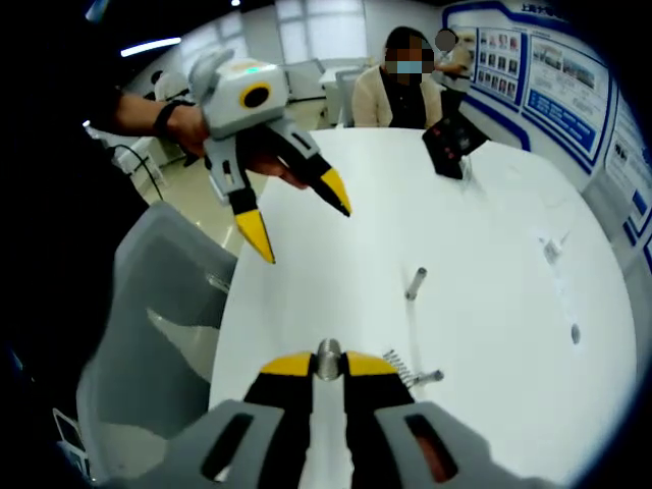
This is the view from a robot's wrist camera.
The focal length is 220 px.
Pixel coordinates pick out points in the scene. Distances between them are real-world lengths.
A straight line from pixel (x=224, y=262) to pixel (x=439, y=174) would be 46.8cm long.
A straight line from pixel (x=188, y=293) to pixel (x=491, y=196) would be 61.3cm long.
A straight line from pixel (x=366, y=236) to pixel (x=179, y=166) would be 357.5cm long.
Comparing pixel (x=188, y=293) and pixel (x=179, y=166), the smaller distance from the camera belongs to pixel (x=188, y=293).
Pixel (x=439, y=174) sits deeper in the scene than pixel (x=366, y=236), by 8.9cm.
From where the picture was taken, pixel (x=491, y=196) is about 36.5cm away.
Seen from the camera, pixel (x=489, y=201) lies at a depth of 35.6cm.
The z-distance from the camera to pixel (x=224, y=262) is 30.8cm.
